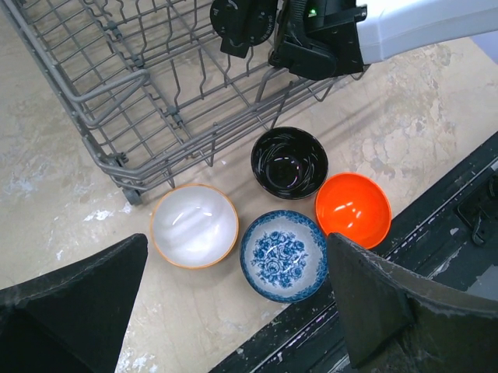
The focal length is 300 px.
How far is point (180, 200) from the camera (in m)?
0.42
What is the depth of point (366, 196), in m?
0.45
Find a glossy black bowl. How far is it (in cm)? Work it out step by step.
Pixel: (289, 162)
Endpoints: (262, 135), (316, 189)
Span in the image = sqrt((316 - 262)^2 + (189 - 135)^2) = 76 px
True span: about 11.0 cm
Distance from the camera = focal length * true span / span in the image = 300 * 11.0 / 76 = 43.4 cm
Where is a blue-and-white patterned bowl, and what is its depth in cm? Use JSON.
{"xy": [284, 245], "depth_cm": 44.1}
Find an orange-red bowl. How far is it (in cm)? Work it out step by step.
Pixel: (352, 205)
Endpoints: (316, 195), (391, 221)
Span in the image = sqrt((391 - 316)^2 + (221 - 195)^2) = 79 px
True span: about 11.2 cm
Distance from the camera = focal length * true span / span in the image = 300 * 11.2 / 79 = 42.5 cm
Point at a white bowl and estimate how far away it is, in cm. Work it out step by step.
Pixel: (194, 223)
Endpoints: (151, 226), (238, 226)
Span in the image = 238 - 151 = 87 px
True span: about 11.5 cm
Distance from the camera = focal length * true span / span in the image = 300 * 11.5 / 87 = 39.7 cm
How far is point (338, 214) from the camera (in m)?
0.45
